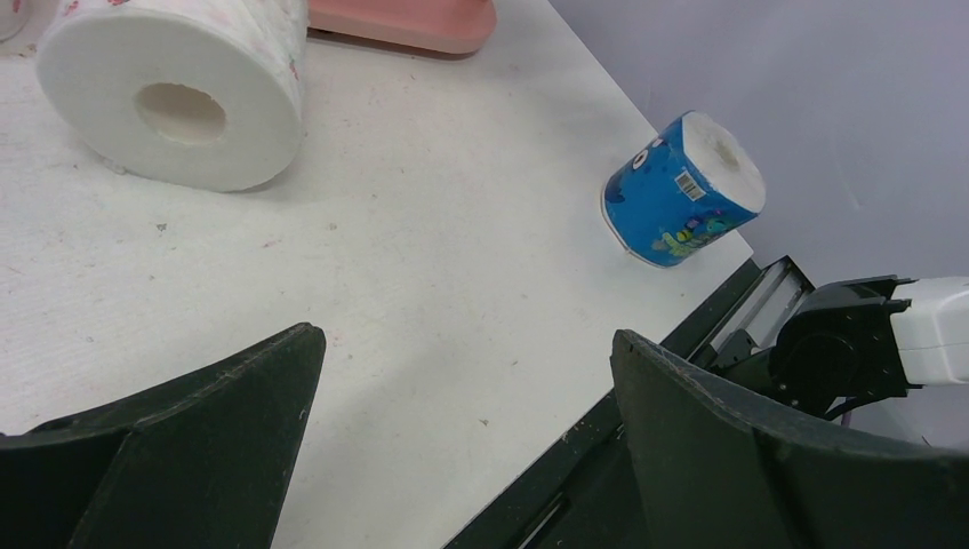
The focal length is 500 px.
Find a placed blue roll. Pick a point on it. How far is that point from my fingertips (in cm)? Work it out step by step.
Where the fingertips would meet: pixel (464, 337), depth ≈ 14.9 cm
Placed blue roll: pixel (685, 193), depth ≈ 40.7 cm
Ahead = object depth − fingertip depth = 40.7 − 14.9 = 25.8 cm
Right of the fingertips ≈ 17.3 cm
Down from the fingertips ≈ -8.9 cm
Total distance = √(ahead² + right² + down²) = √(25.8² + 17.3² + (-8.9)²) = 32.3 cm
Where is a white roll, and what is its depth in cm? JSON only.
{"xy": [169, 73], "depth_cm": 22.0}
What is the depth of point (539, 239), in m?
0.413
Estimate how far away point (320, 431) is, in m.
0.251
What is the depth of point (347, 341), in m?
0.283
